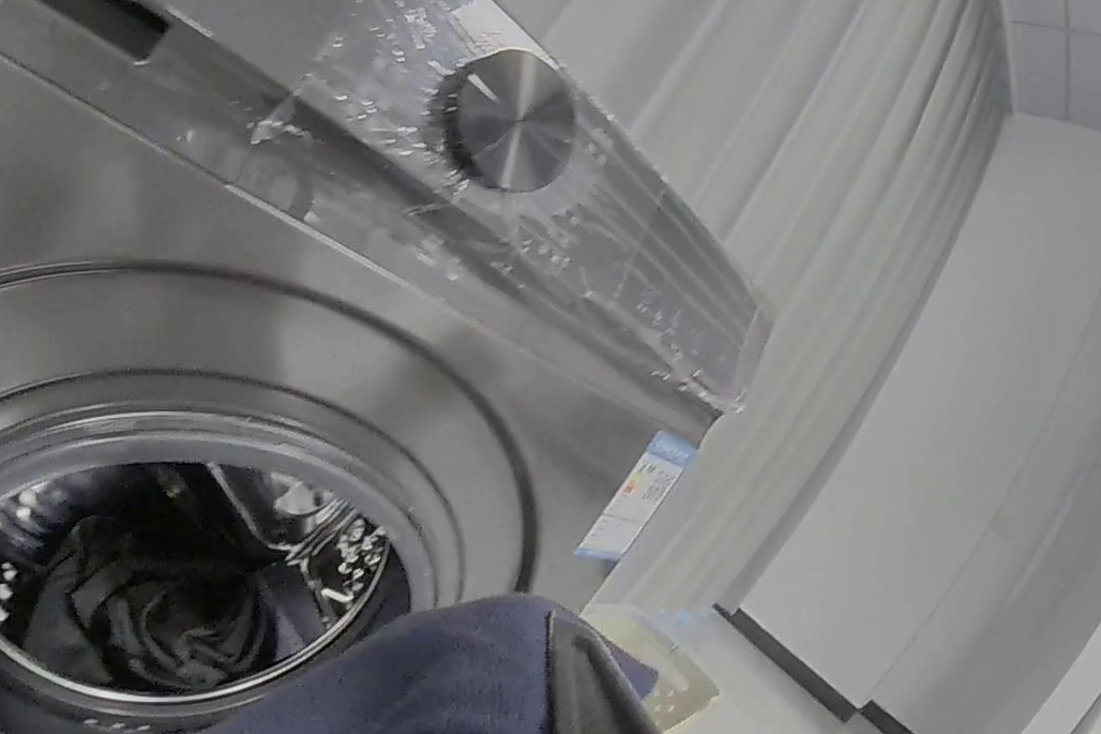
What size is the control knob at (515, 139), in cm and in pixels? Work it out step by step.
Physical span ~ 6.2 cm
Edge pixels: (487, 55), (533, 192)
Apparent span = sqrt((533 - 487)**2 + (192 - 55)**2) = 145 px
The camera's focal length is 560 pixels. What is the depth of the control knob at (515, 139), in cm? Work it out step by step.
Distance from the camera = focal length * physical span / apparent span = 560 * 6.2 / 145 = 23.9 cm
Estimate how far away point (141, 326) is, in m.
0.195
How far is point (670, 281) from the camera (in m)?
0.329
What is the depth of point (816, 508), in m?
2.176
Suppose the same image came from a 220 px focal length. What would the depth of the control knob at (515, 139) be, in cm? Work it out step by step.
Distance from the camera = focal length * physical span / apparent span = 220 * 6.2 / 145 = 9.4 cm
